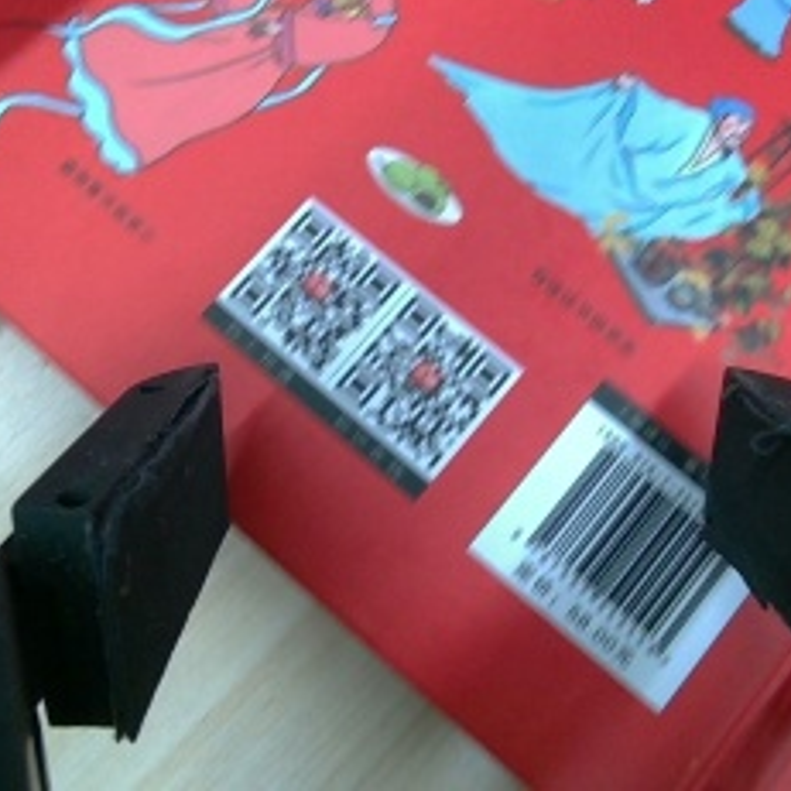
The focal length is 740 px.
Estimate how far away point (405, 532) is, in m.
0.103
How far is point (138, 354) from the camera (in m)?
0.108
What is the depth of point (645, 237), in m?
0.112
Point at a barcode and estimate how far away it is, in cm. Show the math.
Position in the image: (614, 542)
Opposite edges: (536, 465), (725, 628)
Size in the image = sqrt((725 - 536)^2 + (628 - 465)^2) = 250 px
True size: about 3.4 cm
Distance = focal length * true size / size in the image = 740 * 3.4 / 250 = 10.1 cm
